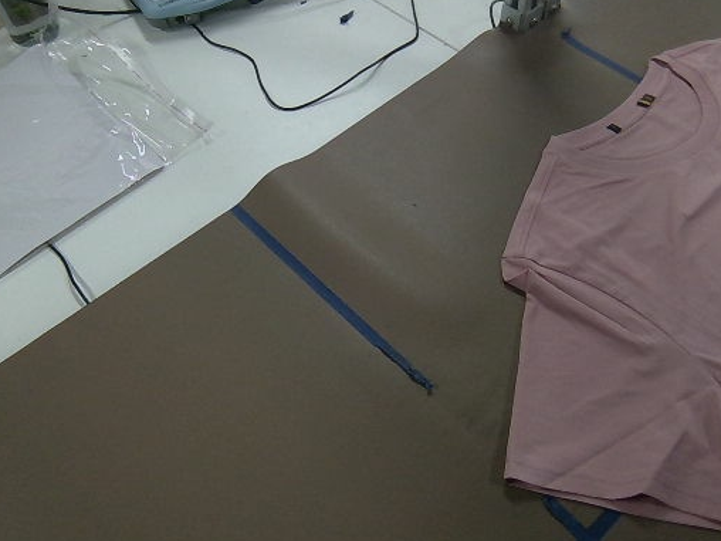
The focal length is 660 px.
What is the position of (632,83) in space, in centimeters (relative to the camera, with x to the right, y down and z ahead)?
(27.3, -18.8, 67.9)

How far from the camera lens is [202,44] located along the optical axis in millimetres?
920

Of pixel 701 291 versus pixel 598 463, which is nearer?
pixel 598 463

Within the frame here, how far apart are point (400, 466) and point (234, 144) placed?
0.48 m

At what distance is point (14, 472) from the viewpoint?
1.558 feet

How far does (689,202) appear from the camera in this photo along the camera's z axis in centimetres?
58.8

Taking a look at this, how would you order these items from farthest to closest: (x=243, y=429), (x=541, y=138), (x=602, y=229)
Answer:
(x=541, y=138)
(x=602, y=229)
(x=243, y=429)

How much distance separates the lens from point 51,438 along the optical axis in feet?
1.60

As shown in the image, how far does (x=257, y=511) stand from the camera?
17.76 inches

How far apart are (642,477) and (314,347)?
255 millimetres

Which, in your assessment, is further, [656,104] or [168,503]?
[656,104]

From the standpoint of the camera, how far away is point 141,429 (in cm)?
49.0

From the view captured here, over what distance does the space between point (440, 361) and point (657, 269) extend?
20.1 cm

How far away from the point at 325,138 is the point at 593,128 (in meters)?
0.31

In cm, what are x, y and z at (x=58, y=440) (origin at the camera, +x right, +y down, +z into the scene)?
(-22.7, 12.8, 48.7)

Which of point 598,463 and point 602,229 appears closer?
point 598,463

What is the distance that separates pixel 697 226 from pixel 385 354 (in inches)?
11.58

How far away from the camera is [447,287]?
549 mm

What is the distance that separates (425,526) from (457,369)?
12.1 cm

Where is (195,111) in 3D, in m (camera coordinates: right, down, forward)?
(-0.210, -0.201, 0.844)

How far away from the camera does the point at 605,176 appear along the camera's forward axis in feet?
2.00

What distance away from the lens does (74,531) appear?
448 mm

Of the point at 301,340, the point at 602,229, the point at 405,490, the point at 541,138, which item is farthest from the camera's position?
the point at 541,138
